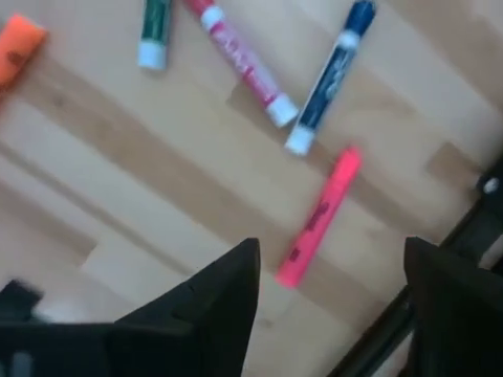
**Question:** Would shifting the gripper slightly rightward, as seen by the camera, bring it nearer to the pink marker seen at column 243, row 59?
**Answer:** no

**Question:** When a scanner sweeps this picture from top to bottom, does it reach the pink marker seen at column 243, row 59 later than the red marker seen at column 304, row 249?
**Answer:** no

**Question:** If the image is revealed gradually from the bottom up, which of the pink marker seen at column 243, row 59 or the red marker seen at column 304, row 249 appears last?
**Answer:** the pink marker

